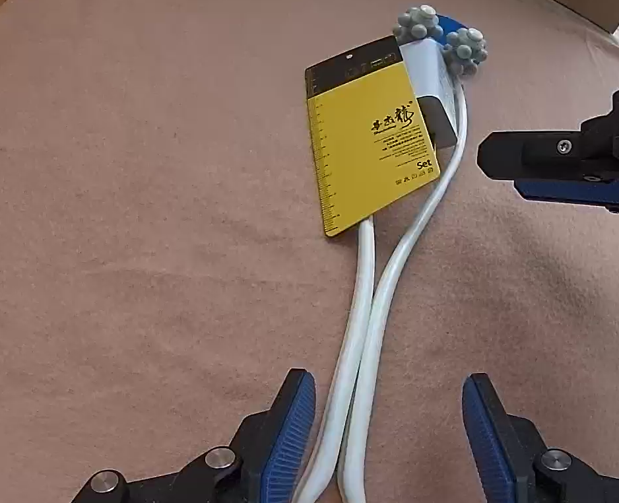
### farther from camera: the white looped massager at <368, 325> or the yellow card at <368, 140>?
the yellow card

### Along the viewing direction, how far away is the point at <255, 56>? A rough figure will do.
about 0.20 m

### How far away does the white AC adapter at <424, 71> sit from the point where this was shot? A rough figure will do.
about 0.17 m

